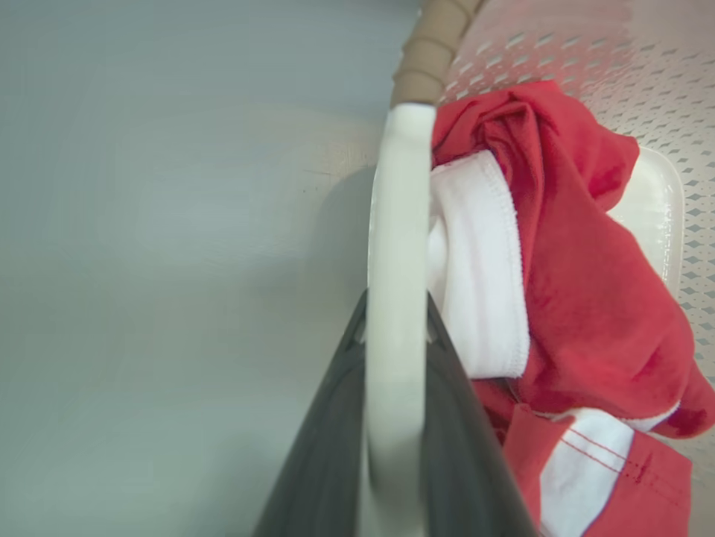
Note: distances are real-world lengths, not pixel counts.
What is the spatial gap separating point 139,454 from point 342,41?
264 millimetres

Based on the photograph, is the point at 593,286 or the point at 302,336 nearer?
the point at 593,286

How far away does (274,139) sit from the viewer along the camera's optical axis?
21.9 cm

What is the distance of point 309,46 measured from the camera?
22.1 cm

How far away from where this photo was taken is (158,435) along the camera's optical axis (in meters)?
0.202

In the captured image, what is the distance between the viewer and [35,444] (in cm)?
19.2

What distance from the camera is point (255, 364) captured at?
0.703ft

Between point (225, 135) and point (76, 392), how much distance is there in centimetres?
16.0

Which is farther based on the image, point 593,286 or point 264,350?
point 264,350

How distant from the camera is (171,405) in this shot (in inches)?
8.04

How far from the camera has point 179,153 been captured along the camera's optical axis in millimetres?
212

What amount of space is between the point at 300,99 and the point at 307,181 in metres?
0.049

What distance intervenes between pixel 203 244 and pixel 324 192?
0.074 meters

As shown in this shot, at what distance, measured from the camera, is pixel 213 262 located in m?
0.213

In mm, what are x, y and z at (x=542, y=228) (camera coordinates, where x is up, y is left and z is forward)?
(14, -62, 117)

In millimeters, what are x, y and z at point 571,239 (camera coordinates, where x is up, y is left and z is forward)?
(10, -72, 116)

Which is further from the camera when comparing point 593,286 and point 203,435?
point 203,435

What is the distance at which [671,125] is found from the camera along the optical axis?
0.642 ft

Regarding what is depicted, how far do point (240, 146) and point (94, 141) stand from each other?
0.245 ft

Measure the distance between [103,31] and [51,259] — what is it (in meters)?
0.124

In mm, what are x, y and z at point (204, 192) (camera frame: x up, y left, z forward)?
(43, 86, 214)
